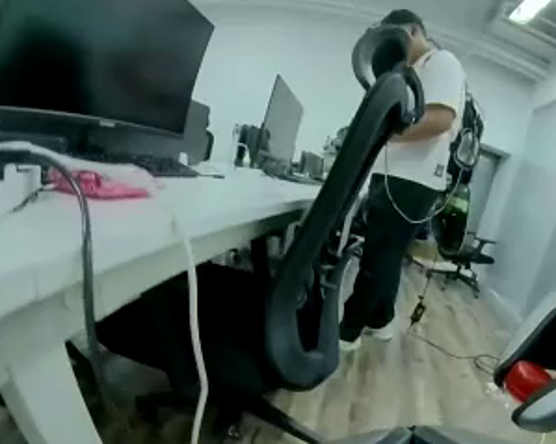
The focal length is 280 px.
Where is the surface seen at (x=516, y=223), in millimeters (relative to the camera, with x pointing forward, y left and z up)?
(2328, -2494, 123)

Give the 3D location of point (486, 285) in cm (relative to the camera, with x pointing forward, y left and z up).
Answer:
(261.9, -240.2, -66.6)

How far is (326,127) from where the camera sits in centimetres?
337.4

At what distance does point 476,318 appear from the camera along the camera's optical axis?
1804 mm

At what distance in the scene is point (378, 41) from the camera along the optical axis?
49.6 cm

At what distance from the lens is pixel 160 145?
37.66 inches

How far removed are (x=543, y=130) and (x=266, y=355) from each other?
3.514 metres

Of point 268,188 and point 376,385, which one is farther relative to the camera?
point 376,385

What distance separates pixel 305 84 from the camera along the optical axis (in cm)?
341.9

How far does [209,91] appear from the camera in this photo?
12.092 feet

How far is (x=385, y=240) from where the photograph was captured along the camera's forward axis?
1.108 metres

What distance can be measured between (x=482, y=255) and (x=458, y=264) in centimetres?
31.6

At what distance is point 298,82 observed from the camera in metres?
3.438

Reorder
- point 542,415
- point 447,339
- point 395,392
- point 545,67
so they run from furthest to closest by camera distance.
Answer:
point 545,67, point 447,339, point 395,392, point 542,415

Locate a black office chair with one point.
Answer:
(330, 238)

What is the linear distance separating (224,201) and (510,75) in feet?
13.403

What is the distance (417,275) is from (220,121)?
2.960 meters

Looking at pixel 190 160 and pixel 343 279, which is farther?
pixel 190 160
